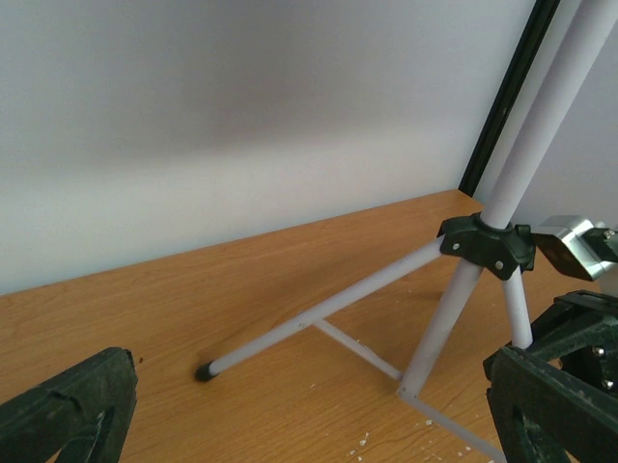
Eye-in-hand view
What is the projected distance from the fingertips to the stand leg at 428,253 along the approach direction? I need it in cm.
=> About 18 cm.
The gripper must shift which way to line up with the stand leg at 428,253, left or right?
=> Right.
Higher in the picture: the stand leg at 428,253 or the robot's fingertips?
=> The stand leg at 428,253.
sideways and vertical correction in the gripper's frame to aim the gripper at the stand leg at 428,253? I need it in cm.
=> Right 9 cm / down 6 cm.
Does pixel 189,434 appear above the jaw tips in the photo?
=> No.
